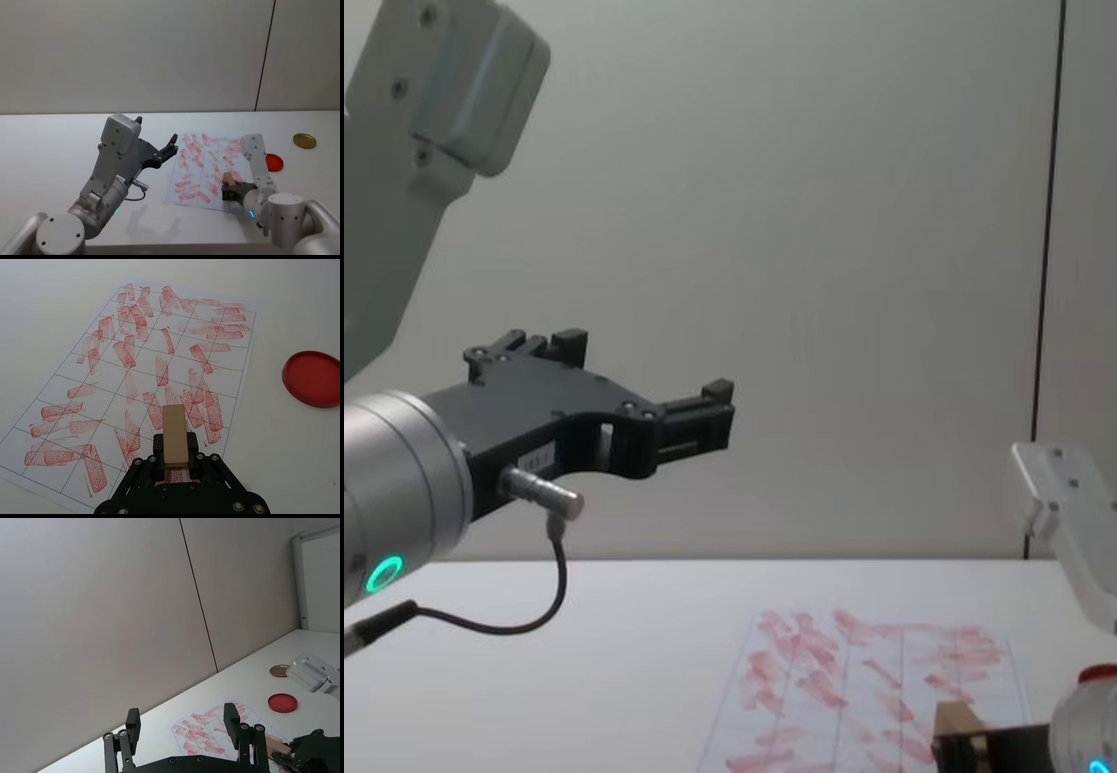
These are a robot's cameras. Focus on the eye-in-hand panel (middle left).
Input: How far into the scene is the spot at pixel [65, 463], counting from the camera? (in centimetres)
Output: ~18.5 centimetres
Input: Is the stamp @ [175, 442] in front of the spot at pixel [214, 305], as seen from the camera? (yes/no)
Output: yes
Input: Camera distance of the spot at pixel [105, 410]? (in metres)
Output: ~0.209 metres
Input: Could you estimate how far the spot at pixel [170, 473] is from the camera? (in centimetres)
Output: ~17.3 centimetres
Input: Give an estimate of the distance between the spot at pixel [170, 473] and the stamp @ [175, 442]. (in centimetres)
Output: ~3.3 centimetres
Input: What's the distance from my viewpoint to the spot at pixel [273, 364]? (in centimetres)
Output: ~23.1 centimetres
